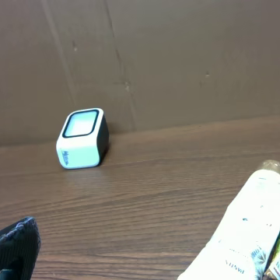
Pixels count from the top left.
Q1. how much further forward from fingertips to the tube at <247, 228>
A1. 0.133 metres

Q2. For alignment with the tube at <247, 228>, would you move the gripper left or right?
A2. Right

